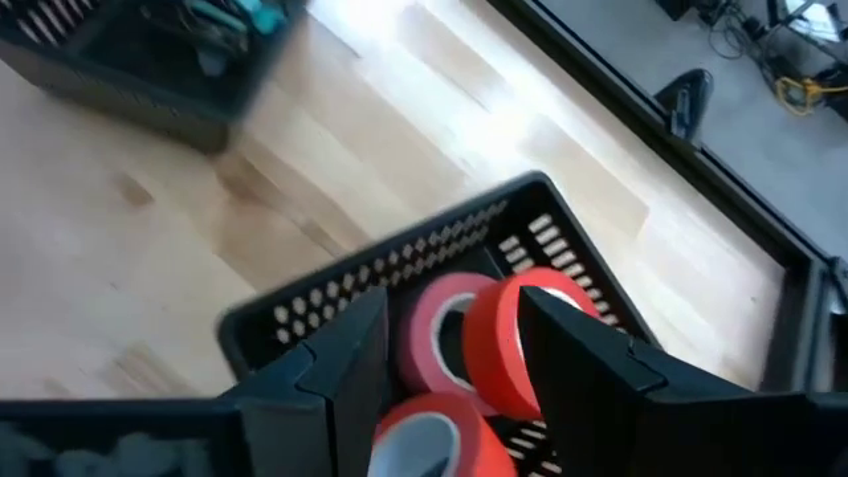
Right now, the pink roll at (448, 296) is 8.6 cm from the gripper tips.
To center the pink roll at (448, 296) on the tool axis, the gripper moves 0.1 cm to the right and 3.7 cm down.
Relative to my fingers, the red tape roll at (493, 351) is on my right.
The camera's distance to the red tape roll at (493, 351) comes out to 16.7 cm.
